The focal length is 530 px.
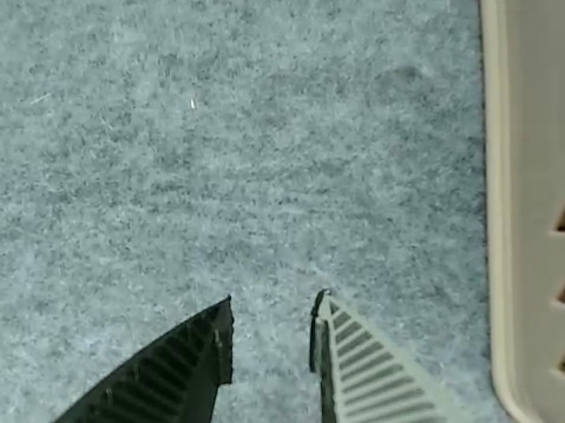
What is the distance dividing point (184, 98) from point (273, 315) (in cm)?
6.8

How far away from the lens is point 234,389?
5.94 inches

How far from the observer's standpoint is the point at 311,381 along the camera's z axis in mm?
151

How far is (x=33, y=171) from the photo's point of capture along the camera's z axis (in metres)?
0.152

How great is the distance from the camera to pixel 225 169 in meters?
0.154

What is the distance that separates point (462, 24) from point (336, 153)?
5.1cm

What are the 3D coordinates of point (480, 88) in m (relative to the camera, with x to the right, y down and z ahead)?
(0.056, -0.035, 0.158)

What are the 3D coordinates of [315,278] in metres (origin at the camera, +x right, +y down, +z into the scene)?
(0.009, 0.019, 0.153)

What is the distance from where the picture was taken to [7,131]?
152mm

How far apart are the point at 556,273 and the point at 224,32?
0.354ft

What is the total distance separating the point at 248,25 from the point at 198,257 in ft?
0.225

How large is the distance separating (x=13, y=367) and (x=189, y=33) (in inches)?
4.32

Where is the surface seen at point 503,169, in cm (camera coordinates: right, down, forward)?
(6.0, -1.1, 15.1)

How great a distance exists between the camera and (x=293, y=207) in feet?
0.505

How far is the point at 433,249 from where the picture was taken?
6.10 inches

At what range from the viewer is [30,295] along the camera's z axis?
0.491 ft

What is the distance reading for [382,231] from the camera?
154 millimetres

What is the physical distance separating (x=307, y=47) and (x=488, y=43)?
50mm
